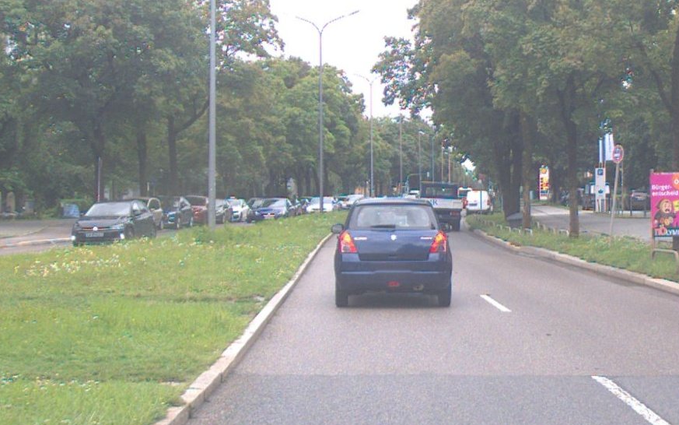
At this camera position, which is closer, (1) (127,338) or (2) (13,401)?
(2) (13,401)

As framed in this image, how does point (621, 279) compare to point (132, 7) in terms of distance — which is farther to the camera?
point (132, 7)

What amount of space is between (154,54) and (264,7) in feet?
66.3

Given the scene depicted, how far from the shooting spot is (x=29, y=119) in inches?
2630

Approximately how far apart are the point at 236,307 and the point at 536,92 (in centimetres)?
1923

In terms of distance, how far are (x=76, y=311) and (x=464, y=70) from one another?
32782 mm

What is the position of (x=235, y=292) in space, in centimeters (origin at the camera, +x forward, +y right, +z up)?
(1956, -159, -117)

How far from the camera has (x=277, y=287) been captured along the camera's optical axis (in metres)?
20.5

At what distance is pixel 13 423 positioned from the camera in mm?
7003

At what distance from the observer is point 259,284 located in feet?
67.9

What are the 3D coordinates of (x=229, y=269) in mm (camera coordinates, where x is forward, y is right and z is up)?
(22563, -1941, -971)

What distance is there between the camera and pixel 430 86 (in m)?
55.5

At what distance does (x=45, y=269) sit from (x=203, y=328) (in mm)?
10521

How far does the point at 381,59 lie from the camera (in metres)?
62.2

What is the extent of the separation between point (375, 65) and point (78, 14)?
563 inches

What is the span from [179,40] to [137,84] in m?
3.91

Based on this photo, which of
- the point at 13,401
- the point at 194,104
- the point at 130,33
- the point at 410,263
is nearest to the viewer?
the point at 13,401

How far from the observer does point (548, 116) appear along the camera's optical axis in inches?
1374

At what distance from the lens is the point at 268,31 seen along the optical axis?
77.5 m

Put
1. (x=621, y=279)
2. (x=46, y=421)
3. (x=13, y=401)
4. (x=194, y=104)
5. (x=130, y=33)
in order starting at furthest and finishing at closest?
1. (x=194, y=104)
2. (x=130, y=33)
3. (x=621, y=279)
4. (x=13, y=401)
5. (x=46, y=421)

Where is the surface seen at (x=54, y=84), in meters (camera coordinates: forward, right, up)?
(58.66, -12.99, 5.57)

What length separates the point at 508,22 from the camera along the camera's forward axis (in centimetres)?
3395

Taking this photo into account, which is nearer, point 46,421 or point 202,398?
point 46,421
